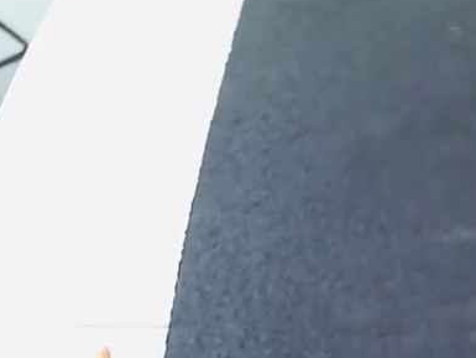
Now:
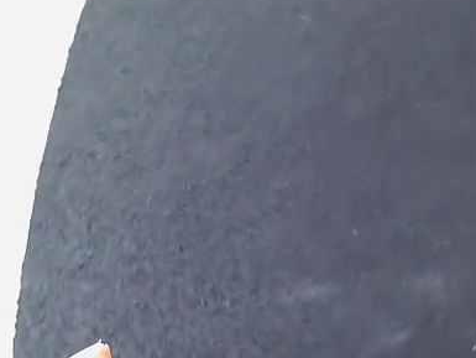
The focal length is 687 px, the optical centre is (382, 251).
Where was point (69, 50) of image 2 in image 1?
[235, 32]
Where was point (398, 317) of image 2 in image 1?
out of view
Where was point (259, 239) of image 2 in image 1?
[420, 192]
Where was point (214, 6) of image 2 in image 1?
[372, 10]
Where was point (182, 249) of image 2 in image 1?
[353, 196]
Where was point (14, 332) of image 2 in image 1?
[183, 256]
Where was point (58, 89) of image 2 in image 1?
[226, 63]
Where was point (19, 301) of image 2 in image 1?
[190, 231]
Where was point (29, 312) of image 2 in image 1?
[200, 240]
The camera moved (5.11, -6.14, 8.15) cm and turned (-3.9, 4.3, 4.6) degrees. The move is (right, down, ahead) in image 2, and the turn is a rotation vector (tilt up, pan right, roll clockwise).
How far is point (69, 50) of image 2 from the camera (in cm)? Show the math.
Match in image 1: (235, 32)
Lens distortion: too large to triangulate
Depth by eye ≈ 43.8 cm
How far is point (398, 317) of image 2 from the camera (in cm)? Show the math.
Match in image 1: out of view, so can't triangulate
Depth by eye ≈ 32.2 cm
